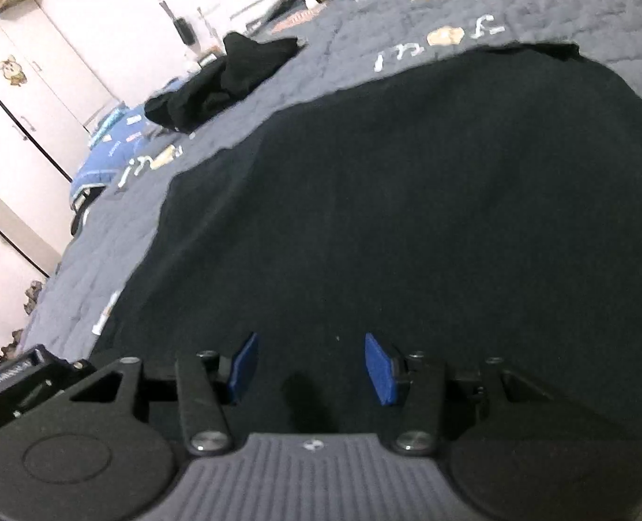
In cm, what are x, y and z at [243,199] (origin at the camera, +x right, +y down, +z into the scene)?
(-6.3, -4.9, 27.6)

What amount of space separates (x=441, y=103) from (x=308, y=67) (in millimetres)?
397

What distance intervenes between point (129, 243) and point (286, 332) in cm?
36.2

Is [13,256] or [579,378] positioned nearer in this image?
[579,378]

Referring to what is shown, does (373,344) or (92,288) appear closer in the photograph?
(373,344)

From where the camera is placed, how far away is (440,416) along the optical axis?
66 mm

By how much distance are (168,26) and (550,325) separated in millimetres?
2287

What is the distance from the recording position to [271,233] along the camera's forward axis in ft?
0.811

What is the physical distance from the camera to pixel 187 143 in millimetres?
598

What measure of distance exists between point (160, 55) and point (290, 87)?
6.162ft

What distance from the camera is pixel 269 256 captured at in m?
0.237

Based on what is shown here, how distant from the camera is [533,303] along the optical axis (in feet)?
0.459

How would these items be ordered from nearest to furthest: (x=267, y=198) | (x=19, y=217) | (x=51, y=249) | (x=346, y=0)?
(x=267, y=198) < (x=346, y=0) < (x=19, y=217) < (x=51, y=249)

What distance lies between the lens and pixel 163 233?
33.0cm

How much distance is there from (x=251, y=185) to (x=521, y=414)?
0.850 ft

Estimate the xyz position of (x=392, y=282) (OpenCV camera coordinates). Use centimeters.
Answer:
(3.9, 1.2, 18.8)

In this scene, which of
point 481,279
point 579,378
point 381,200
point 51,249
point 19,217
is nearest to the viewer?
point 579,378

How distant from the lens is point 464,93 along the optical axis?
0.767 ft

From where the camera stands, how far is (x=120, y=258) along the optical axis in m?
0.435

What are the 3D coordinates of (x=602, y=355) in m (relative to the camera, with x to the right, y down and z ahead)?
(0.122, 0.041, 0.111)

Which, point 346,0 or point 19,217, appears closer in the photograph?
point 346,0

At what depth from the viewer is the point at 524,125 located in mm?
191

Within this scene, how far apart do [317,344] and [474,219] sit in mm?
111
